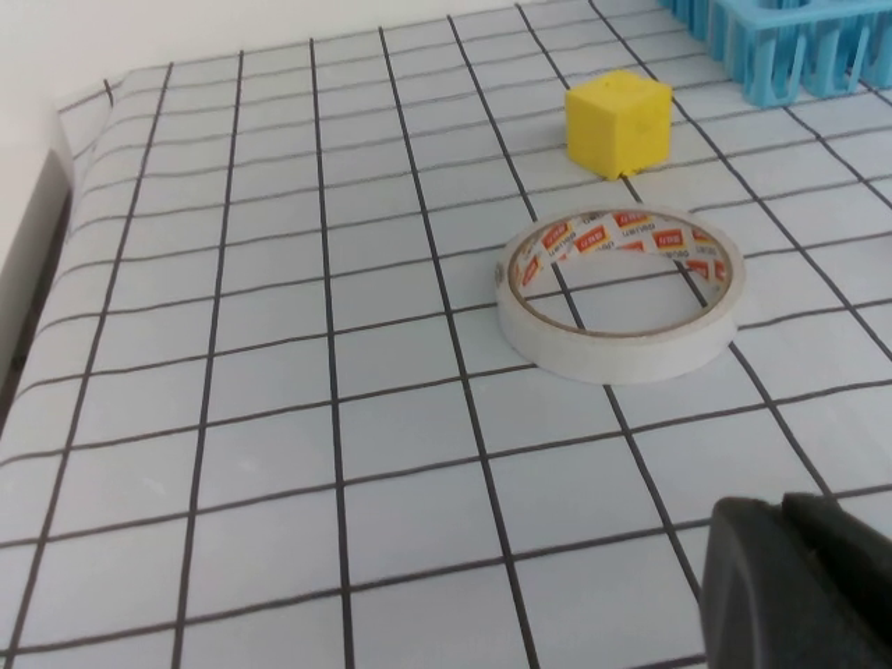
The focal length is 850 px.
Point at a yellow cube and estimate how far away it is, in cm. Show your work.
Location: (618, 112)
Opposite edges: (618, 71), (618, 176)
Size in pixels = 176 - 71 = 105 px
True size ≈ 5.2 cm
Distance from the camera = focal length × true size / size in pixels = 850 × 5.2 / 105 = 42.1 cm
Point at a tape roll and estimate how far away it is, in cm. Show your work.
Location: (671, 351)
Opposite edges: (496, 294), (740, 294)
Size in pixels = 740 - 496 = 244 px
True size ≈ 8.9 cm
Distance from the camera = focal length × true size / size in pixels = 850 × 8.9 / 244 = 31.0 cm
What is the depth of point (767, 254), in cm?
35.5
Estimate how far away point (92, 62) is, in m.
0.60
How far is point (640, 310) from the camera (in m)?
0.34
